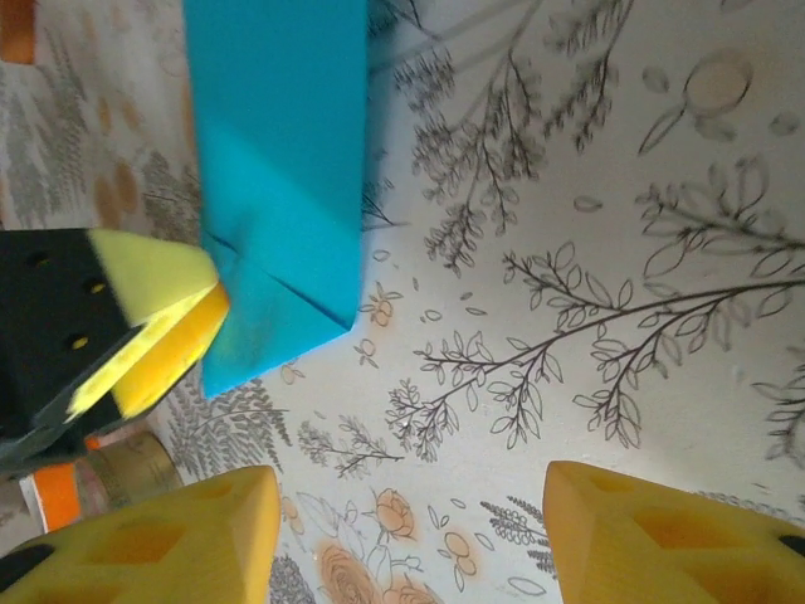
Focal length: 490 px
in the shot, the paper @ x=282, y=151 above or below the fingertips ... above
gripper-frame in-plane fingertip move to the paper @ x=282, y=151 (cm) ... left 4, up 5
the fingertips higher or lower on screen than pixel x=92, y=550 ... higher
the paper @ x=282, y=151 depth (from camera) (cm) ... 15
